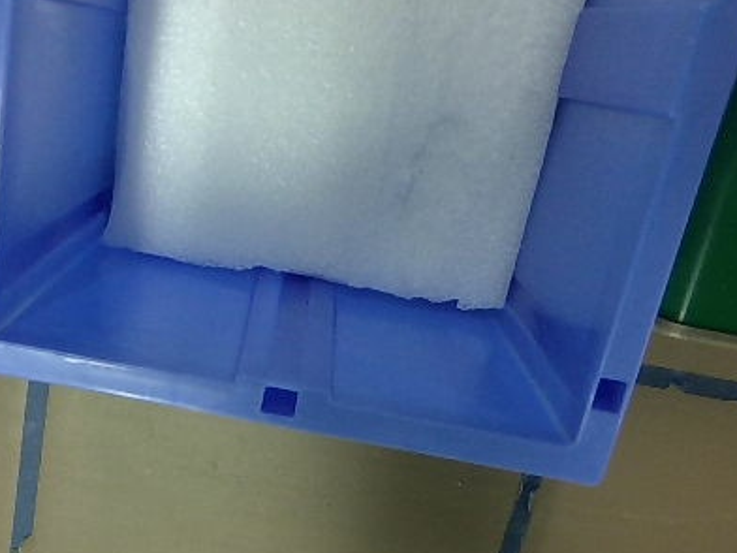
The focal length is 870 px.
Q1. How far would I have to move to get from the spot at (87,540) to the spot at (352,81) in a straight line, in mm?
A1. I'd say 251 mm.

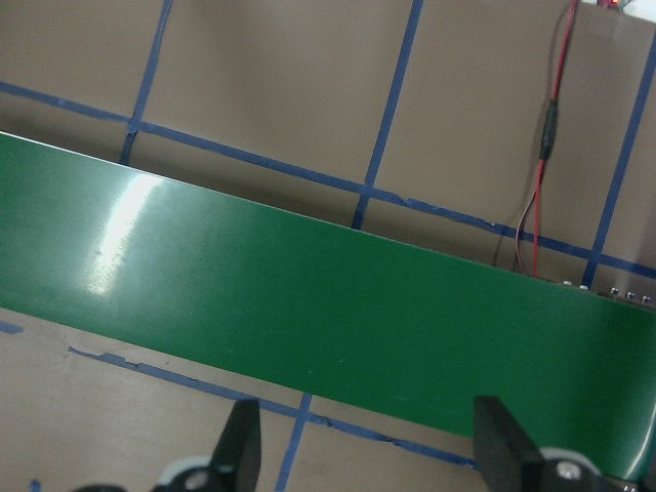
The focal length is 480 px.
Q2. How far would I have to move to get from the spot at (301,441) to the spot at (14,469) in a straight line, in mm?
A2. I'd say 308 mm.

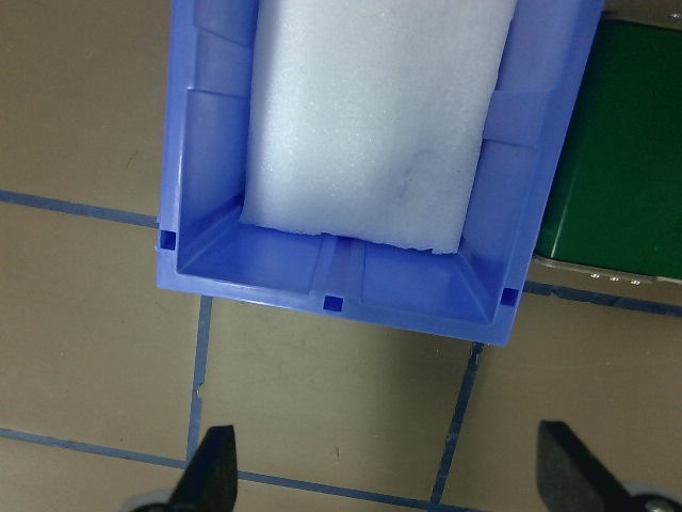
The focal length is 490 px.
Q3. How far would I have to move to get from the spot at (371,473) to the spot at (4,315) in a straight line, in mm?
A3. I'd say 356 mm.

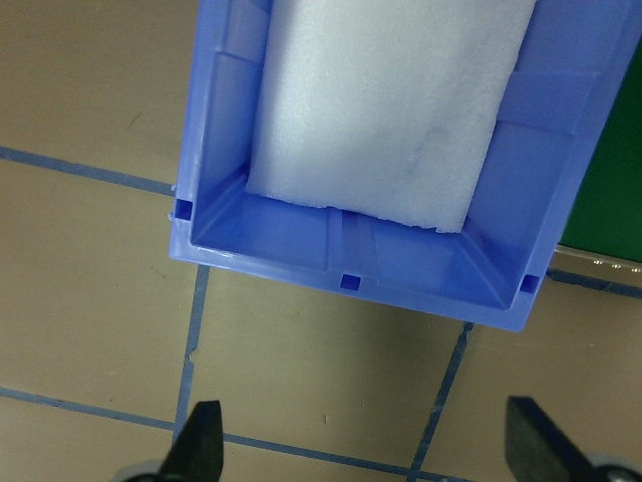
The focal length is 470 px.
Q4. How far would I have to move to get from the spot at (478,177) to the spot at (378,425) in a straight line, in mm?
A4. I'd say 252 mm.

